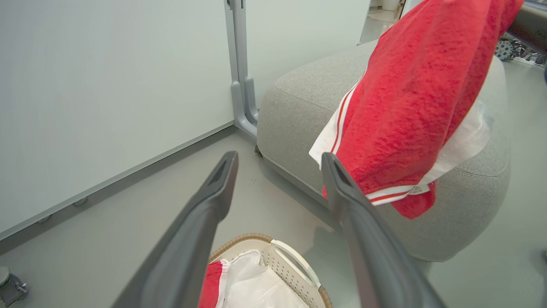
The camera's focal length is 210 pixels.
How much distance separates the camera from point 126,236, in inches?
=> 21.2 inches
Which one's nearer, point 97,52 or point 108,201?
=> Point 97,52
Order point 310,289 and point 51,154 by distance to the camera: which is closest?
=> Point 310,289
